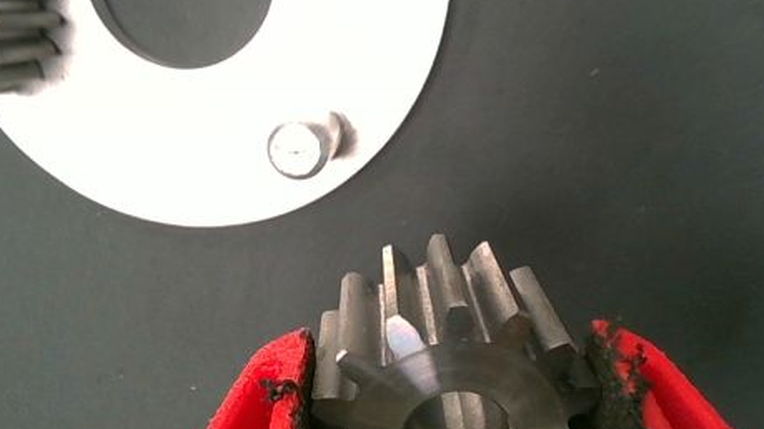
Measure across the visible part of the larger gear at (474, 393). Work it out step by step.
Physical span: about 3.8 cm
Edges: (313, 393), (596, 393)
Apparent span = 596 - 313 = 283 px
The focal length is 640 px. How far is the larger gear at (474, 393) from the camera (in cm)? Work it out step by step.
Distance from the camera = focal length * physical span / apparent span = 640 * 3.8 / 283 = 8.6 cm
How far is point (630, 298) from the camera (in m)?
0.181
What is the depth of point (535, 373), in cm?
8.4
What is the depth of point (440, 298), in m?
0.089
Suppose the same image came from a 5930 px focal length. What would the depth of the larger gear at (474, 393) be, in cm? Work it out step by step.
Distance from the camera = focal length * physical span / apparent span = 5930 * 3.8 / 283 = 79.6 cm
